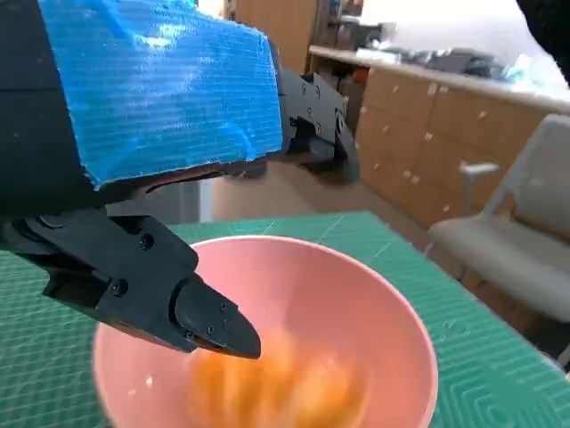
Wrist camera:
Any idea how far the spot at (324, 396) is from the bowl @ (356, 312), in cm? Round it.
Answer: 7
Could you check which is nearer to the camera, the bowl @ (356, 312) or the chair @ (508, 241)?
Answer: bowl
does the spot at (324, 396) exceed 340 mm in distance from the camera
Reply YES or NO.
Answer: NO
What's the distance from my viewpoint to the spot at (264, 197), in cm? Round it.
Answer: 223
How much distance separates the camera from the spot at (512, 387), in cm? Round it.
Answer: 31
